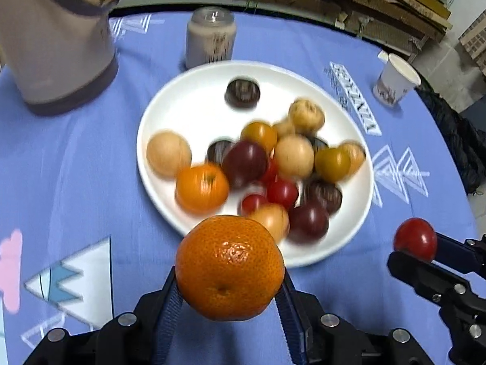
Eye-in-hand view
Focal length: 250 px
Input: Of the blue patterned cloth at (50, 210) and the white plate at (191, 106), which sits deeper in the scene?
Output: the white plate
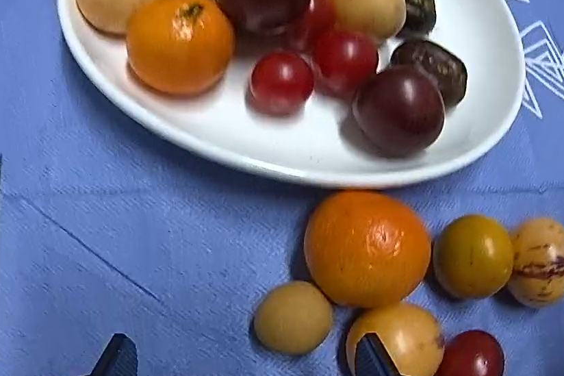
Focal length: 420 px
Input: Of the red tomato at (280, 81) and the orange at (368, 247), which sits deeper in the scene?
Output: the red tomato
